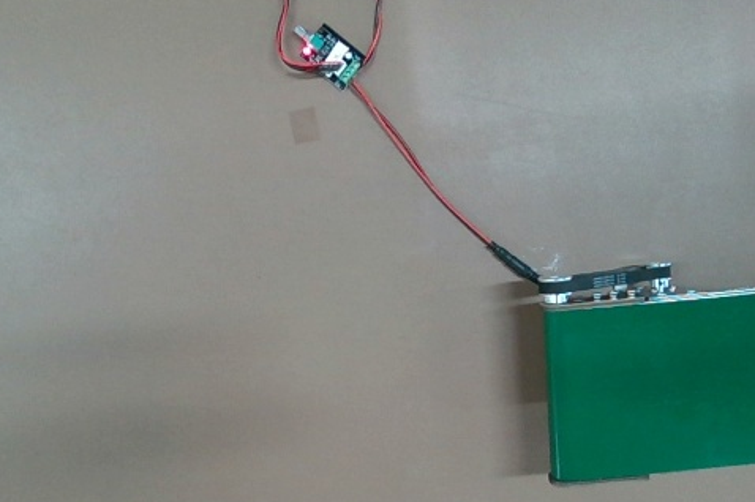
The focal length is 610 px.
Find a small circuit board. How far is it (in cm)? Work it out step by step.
Location: (326, 46)
Edge pixels: (296, 27), (354, 73)
Span in the image = sqrt((354 - 296)^2 + (73 - 27)^2) = 74 px
Actual span ≈ 6.5 cm
Depth = focal length * actual span / span in the image = 610 * 6.5 / 74 = 53.6 cm
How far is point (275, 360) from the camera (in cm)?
57.9
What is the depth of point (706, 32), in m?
0.534
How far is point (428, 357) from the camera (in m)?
0.577
